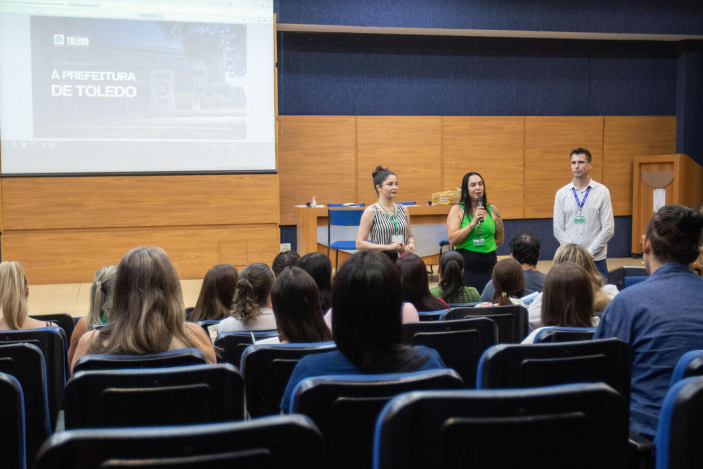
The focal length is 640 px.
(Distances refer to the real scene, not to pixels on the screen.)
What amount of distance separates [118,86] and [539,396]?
23.2 feet

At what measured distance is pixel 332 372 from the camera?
1559mm

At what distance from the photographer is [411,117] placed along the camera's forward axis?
352 inches

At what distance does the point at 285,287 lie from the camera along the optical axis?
2123mm

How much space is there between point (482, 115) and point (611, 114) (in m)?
2.08

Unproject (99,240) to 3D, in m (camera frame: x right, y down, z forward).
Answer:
(-2.91, 0.07, 7.36)

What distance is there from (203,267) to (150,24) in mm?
2867

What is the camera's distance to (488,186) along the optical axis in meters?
9.20

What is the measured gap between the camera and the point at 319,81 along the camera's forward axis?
8.73 metres

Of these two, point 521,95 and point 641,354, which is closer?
point 641,354

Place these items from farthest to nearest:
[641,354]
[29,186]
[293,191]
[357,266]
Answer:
[293,191] > [29,186] > [641,354] > [357,266]

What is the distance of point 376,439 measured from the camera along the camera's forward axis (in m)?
1.11

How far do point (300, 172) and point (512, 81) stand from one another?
338 centimetres

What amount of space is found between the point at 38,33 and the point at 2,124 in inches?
42.1

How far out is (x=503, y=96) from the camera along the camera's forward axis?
9.29m

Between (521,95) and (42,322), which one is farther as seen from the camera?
(521,95)

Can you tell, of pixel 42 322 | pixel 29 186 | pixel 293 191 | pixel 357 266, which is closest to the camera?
pixel 357 266

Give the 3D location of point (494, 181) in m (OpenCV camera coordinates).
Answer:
(2.08, -0.77, 9.22)

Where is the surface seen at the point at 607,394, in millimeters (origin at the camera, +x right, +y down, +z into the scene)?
(460, 288, 1142)

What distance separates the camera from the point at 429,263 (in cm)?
767

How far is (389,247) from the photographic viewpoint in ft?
14.9

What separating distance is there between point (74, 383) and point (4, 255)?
646 centimetres
